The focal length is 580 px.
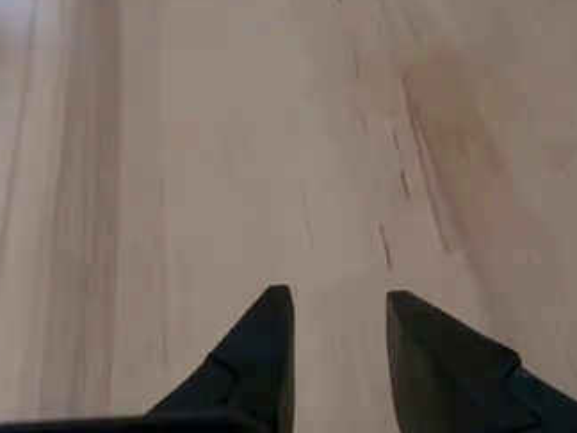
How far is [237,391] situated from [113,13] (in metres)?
0.248

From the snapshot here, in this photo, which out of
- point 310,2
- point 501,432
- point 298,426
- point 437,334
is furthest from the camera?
point 310,2

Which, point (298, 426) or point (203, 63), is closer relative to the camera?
point (298, 426)

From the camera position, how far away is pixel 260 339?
81 millimetres

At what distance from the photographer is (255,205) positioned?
19.5 cm

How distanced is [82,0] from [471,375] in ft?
0.910

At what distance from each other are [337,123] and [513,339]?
0.303ft

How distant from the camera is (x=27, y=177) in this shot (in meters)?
0.239

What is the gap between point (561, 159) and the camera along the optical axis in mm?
166

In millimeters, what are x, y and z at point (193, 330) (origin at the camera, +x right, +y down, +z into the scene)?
(-29, 35, 180)

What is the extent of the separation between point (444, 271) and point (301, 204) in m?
0.052

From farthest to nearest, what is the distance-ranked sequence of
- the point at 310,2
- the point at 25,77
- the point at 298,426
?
the point at 25,77 > the point at 310,2 > the point at 298,426

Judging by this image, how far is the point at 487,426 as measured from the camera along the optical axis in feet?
0.206

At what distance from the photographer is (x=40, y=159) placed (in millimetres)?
241

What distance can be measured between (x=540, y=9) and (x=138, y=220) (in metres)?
0.158

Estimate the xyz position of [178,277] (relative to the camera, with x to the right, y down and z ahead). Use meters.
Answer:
(-0.036, 0.020, 0.192)

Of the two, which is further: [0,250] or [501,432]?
[0,250]

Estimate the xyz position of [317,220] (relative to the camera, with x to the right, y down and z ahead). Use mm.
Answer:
(10, 1, 184)

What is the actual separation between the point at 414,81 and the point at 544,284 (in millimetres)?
83

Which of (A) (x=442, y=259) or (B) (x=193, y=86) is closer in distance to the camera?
(A) (x=442, y=259)

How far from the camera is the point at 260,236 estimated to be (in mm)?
188

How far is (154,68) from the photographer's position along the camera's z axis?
0.803 ft

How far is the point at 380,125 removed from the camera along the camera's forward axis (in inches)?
7.60
